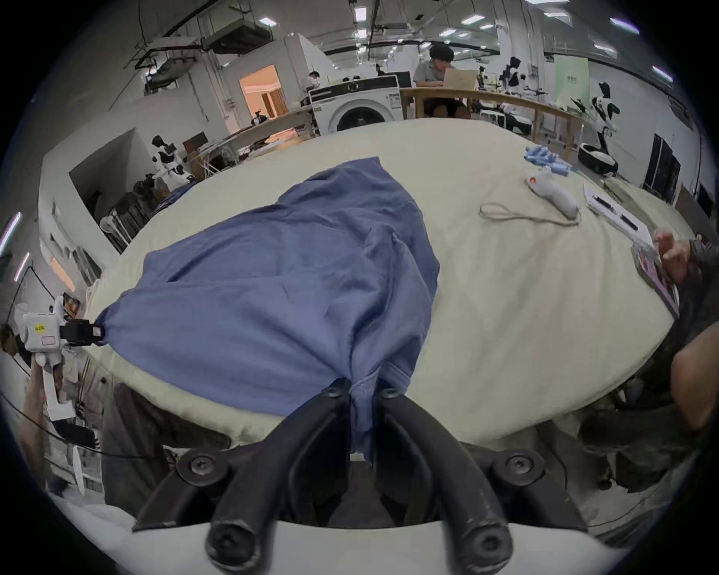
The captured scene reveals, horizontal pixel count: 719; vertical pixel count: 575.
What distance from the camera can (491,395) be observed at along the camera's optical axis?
12.4 centimetres

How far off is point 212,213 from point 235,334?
0.494m

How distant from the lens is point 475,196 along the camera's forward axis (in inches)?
10.88

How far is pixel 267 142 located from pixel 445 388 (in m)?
4.276

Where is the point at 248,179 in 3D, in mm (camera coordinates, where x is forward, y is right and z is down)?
(592, -371, -360)

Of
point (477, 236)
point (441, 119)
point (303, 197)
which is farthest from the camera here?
point (441, 119)

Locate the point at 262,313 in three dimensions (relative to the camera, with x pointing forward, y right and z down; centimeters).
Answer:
(16.1, -7.9, 2.1)

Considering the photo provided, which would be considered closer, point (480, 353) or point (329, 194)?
point (480, 353)

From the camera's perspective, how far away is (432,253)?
7.96 inches

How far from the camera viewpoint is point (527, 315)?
0.152 metres

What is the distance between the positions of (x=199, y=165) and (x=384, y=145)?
491.3cm

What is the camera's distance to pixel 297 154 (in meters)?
0.669

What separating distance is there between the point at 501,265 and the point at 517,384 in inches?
4.80

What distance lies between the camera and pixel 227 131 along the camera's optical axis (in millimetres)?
3946

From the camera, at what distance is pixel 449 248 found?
0.717 ft

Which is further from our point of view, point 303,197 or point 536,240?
point 303,197

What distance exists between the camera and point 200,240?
1.074 feet

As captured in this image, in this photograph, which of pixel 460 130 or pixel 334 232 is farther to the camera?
pixel 460 130

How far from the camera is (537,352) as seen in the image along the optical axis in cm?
13.1

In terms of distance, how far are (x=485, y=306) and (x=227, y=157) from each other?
665.1 cm

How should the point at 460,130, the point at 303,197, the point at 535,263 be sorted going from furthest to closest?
the point at 460,130 > the point at 303,197 > the point at 535,263

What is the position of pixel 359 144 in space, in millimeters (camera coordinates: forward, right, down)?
(580, -1, -455)

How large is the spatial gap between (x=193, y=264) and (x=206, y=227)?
185 mm
